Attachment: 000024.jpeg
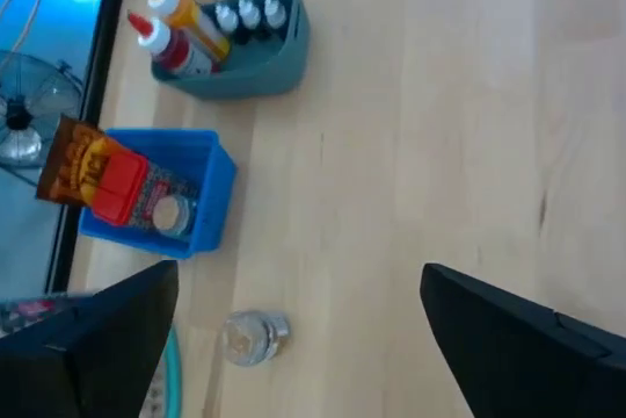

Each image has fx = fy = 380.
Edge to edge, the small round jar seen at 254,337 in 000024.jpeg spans 4.1 centimeters.
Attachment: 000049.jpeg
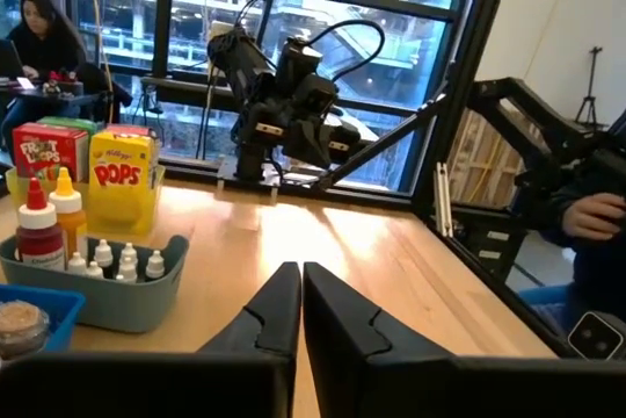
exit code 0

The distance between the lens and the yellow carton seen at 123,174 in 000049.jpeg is 48.7 centimeters.
